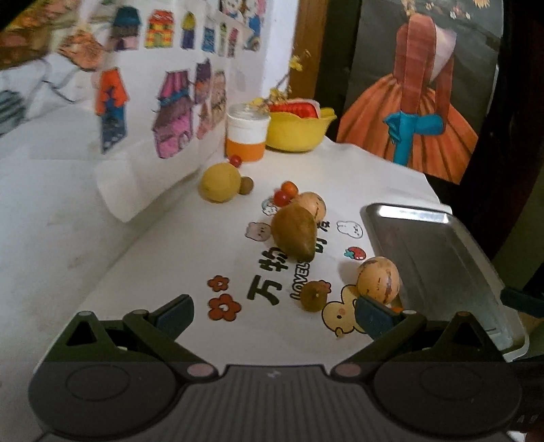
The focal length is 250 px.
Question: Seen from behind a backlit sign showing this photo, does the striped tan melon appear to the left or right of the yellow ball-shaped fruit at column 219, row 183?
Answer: Left

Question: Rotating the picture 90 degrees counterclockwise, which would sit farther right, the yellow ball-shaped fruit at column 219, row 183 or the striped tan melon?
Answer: The striped tan melon

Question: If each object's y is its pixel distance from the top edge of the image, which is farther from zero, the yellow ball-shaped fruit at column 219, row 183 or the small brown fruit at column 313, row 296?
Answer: The small brown fruit

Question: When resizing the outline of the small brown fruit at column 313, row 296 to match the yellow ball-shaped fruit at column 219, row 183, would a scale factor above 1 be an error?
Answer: No

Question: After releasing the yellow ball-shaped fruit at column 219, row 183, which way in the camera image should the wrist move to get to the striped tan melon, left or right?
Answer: Right

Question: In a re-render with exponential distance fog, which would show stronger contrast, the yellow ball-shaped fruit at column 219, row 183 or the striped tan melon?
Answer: The striped tan melon

